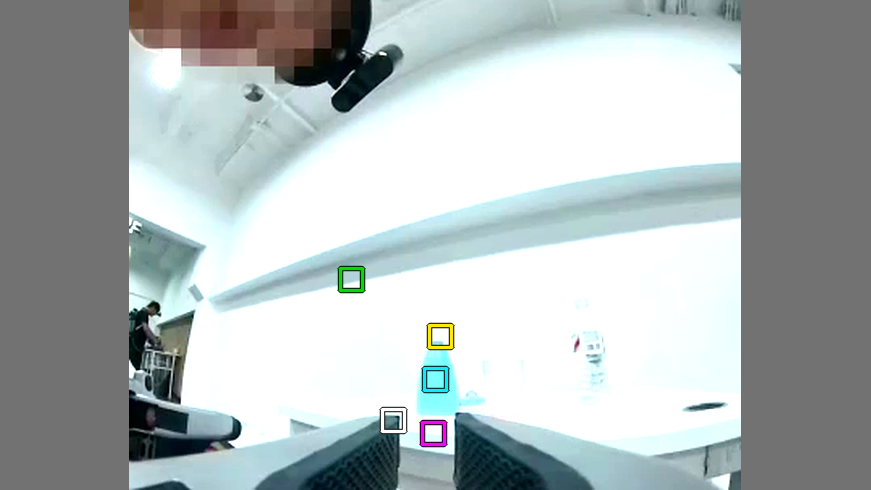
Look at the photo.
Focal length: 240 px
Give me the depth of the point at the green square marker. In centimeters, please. 139.2 cm
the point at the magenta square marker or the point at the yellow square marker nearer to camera the point at the magenta square marker
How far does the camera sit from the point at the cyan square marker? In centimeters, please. 39.8 cm
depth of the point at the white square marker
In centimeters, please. 8.9 cm
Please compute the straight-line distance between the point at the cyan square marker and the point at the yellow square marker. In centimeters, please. 60.4 cm
